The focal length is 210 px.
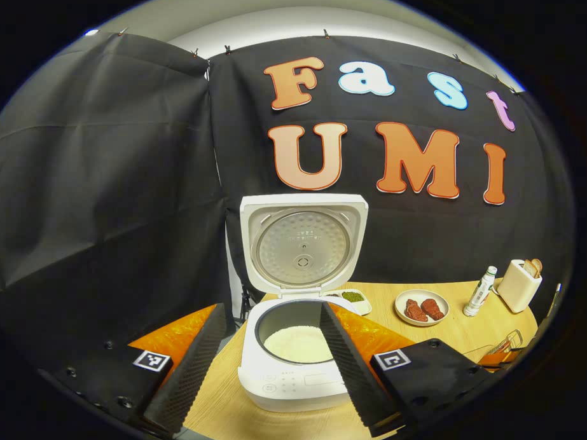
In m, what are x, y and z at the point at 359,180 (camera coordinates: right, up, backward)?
(0.251, 0.171, -0.734)

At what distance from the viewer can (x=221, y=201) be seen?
0.98 metres

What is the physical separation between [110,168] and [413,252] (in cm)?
108.7

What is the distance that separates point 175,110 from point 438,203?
3.644ft

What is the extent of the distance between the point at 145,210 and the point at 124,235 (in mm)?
125

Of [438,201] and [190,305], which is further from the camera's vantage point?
[190,305]

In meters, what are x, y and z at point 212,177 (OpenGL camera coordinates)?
(-0.382, 0.235, -0.900)

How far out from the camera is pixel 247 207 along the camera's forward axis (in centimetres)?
34.0

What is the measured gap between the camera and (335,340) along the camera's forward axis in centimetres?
10.3

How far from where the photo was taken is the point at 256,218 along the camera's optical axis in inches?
13.95

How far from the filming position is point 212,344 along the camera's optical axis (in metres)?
0.10

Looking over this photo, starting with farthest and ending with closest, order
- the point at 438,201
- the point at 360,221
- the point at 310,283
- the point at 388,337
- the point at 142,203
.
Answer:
the point at 438,201, the point at 142,203, the point at 310,283, the point at 360,221, the point at 388,337

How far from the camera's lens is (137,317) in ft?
1.46

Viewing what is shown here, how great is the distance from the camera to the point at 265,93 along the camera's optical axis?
75.6 cm

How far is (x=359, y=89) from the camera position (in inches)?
24.38

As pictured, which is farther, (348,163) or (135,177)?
(348,163)

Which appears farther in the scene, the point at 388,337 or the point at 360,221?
the point at 360,221

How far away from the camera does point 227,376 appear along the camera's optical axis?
0.30m

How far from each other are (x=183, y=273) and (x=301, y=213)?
632 millimetres

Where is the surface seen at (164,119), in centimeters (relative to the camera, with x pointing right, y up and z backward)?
(-46.7, 43.9, -56.1)

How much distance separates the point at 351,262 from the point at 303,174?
51.8cm

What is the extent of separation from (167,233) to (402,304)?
0.87 metres

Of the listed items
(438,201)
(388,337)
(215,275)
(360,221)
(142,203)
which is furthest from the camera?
(215,275)
